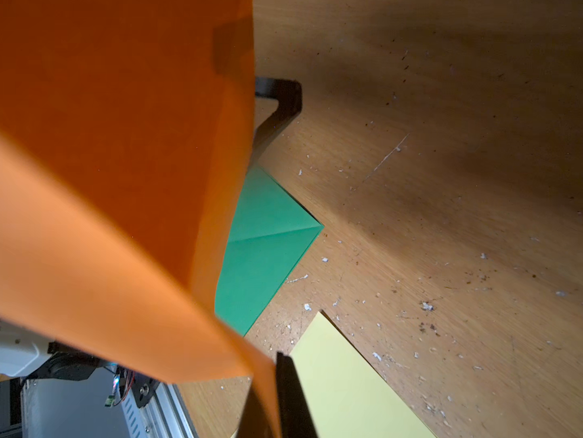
Q1. How far is the green paper at (263,247) from me, looking through this camera, in cm? Number only.
A1. 34.8

Q2. How far does the surface at (544,15) lie from the point of view of this shot, in cm? Number only.
A2. 23.8

Q3. I need to know which of the surface at (342,63) and the surface at (529,11) is farther from the camera.
A3. surface at (342,63)

Q4. depth of the surface at (552,27)
(in cm) Number only.
A4. 23.4

Q5. Along the viewing direction, how far away is the surface at (152,387), in cm? Number only.
A5. 39.9

